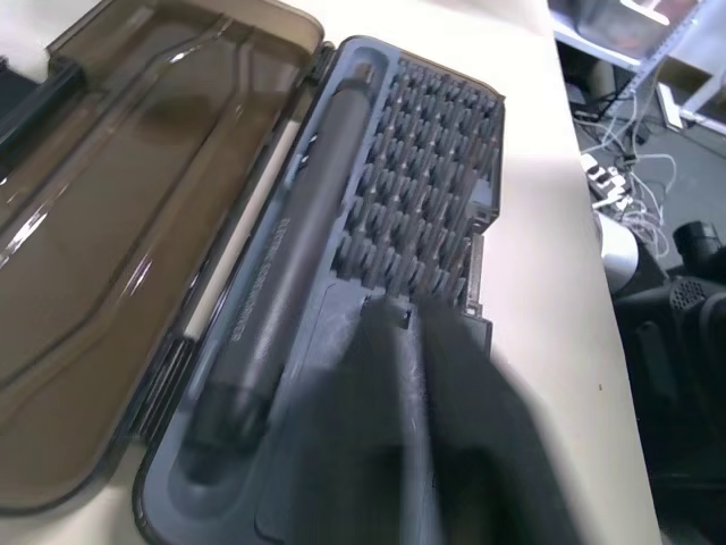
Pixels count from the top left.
- Give the pixel coordinates of the dark driver handle.
- (273, 307)
- The spot at (450, 114) vs the spot at (134, 361): is the first one nearer the camera? (yes/no)
- No.
- What's the spatial distance between the spot at (91, 472) and the spot at (108, 477)?
- About 0.6cm.
